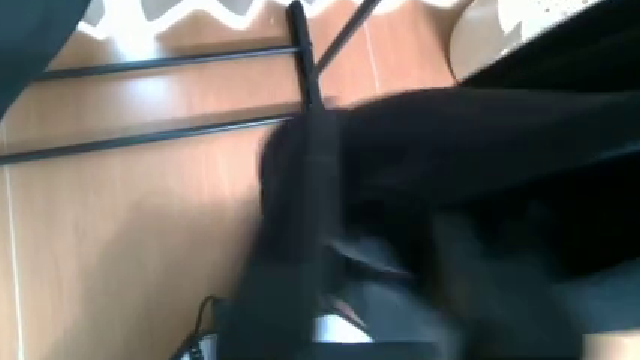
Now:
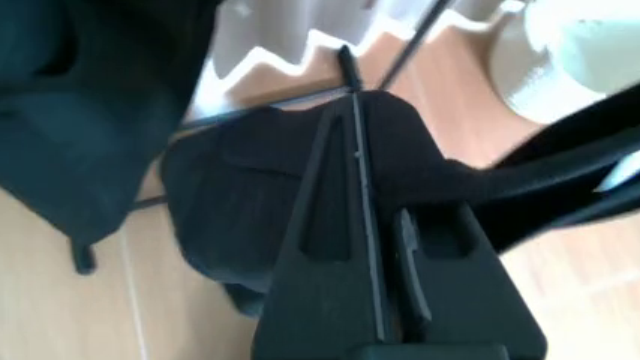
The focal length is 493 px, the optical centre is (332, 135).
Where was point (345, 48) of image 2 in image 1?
[296, 5]
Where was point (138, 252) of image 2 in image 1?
[26, 209]
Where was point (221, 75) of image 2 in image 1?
[150, 17]
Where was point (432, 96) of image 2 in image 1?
[385, 70]
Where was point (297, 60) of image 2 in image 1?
[241, 12]
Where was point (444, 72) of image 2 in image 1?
[400, 47]
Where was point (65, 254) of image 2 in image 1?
out of view
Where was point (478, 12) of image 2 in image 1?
out of view
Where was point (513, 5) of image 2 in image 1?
out of view
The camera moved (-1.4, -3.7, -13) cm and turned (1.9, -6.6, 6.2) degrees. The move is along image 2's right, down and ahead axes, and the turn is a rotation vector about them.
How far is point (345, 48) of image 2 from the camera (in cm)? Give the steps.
Same point in image 1: (296, 5)
Lens distortion: small
Without the rotation = (296, 5) rotated by (-1.9, 6.6, -6.2) degrees = (340, 24)
Disparity in y = 24 - 48 = -24 px
Pixels from centre = 24 - 135 = -111 px
Depth = (focal length × move down - pixels from centre × move ahead) / disparity = (493 × (-3.7) - (-111) × (-13)) / (-24) = (-1824.1 - 1443) / (-24) = -3267.1 / (-24) = 136.1 cm
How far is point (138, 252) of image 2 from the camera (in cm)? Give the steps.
Same point in image 1: (26, 209)
Lens distortion: small
Without the rotation = (26, 209) rotated by (-1.9, 6.6, -6.2) degrees = (108, 249)
Disparity in x = 108 - 138 = -30 px
Pixels from centre = 108 - 332 = -224 px
Depth = (focal length × move right - pixels from centre × move ahead) / disparity = (493 × (-1.4) - (-224) × (-13)) / (-30) = (-690.2 - 2912) / (-30) = -3602.2 / (-30) = 120.1 cm
